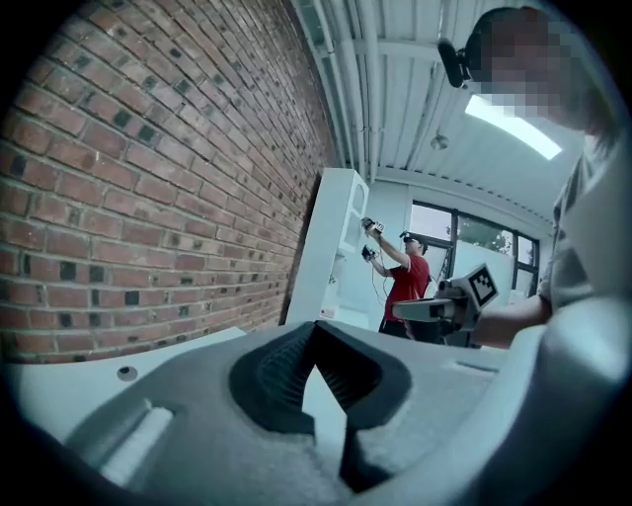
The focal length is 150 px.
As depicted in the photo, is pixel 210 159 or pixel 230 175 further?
pixel 230 175

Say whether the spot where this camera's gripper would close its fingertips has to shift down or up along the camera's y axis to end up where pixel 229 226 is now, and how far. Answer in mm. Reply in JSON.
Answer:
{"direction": "up", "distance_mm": 147}

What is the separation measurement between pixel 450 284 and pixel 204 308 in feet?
2.448

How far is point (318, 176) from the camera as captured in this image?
123.8 cm

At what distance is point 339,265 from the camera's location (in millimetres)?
1690

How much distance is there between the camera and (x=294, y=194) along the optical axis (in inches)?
37.20

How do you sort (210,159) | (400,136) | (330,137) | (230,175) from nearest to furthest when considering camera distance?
(210,159) → (230,175) → (330,137) → (400,136)

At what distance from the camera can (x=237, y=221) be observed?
0.567 meters

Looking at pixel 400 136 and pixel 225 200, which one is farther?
pixel 400 136

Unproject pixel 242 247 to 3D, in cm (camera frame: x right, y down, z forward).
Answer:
(-32.6, -1.4, 62.5)

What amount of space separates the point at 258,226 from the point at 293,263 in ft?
1.713

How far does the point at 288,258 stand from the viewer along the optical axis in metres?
1.072

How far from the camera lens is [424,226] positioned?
2.208 meters

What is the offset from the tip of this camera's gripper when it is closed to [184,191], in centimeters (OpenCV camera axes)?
(-39.3, -22.8, 22.7)

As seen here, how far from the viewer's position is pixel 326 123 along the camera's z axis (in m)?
1.118

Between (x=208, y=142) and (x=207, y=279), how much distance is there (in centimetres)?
47.2

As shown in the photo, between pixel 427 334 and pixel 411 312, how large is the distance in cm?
6.7

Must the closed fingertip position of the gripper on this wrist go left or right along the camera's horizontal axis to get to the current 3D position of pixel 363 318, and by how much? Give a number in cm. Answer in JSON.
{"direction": "right", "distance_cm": 37.3}

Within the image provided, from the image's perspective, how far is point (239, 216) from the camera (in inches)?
22.51

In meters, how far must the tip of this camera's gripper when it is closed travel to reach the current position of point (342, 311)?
1.174

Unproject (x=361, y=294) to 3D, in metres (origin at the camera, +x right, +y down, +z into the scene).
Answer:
(0.607, 0.573, 1.882)

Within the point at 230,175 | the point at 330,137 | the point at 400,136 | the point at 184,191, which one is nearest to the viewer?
the point at 184,191

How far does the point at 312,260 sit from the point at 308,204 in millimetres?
462

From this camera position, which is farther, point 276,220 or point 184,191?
point 276,220

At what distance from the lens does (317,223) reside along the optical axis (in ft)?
3.646

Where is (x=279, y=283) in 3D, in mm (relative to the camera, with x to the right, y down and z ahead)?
(-252, 229, 1020)

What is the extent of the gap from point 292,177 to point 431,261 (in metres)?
2.530
